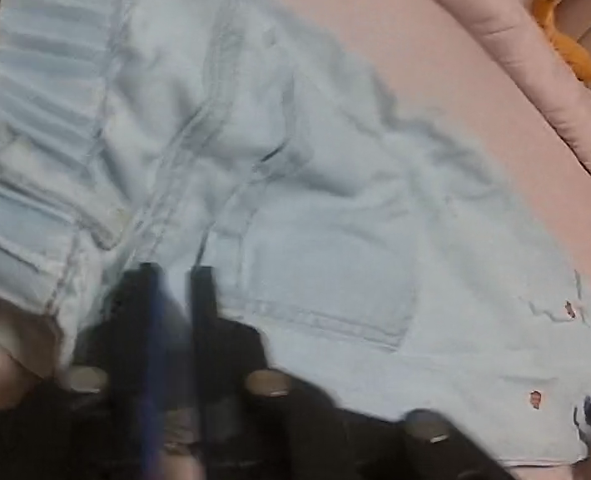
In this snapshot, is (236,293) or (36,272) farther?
(236,293)

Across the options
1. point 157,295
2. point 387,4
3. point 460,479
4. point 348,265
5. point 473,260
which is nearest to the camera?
point 460,479

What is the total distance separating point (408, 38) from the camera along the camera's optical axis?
427 mm

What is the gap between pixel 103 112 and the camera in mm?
107

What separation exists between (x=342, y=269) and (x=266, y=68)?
0.075 metres

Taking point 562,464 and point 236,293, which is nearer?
point 236,293

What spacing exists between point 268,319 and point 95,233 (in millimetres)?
67

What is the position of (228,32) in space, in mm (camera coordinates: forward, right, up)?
(145, -19, 63)

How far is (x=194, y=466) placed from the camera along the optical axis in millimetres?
125

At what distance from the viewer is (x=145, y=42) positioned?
0.118m

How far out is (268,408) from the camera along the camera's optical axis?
0.268 ft

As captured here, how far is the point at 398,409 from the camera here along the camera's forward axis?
18.4 centimetres

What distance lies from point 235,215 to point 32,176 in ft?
0.234

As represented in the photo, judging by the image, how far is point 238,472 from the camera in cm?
7.6

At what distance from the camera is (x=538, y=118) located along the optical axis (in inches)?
27.05

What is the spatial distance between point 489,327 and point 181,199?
19.6 centimetres

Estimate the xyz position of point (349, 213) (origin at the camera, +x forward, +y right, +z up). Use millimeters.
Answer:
(196, 21, 10)

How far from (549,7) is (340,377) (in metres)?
0.903

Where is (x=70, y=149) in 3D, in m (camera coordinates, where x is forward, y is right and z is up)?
(0.100, -0.048, 0.019)

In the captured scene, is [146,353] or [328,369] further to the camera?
[328,369]

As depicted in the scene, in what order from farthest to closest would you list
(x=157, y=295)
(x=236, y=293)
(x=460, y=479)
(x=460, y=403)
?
(x=460, y=403) > (x=236, y=293) > (x=157, y=295) > (x=460, y=479)

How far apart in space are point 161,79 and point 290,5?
20.2 cm

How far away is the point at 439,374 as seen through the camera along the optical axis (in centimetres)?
21.4
